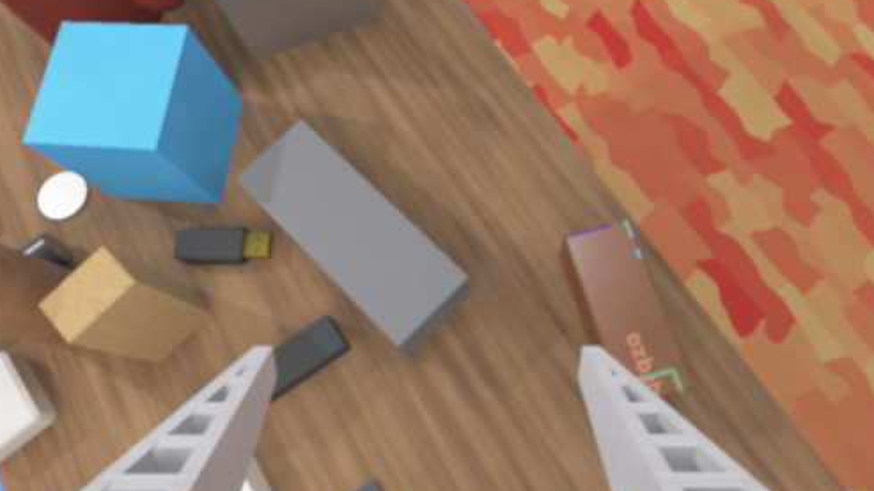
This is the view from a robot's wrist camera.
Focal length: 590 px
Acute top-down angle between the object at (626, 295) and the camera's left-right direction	75°
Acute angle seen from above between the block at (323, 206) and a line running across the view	46°
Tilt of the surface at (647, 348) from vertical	90°
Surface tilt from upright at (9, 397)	89°
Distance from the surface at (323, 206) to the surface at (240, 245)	0.050 m
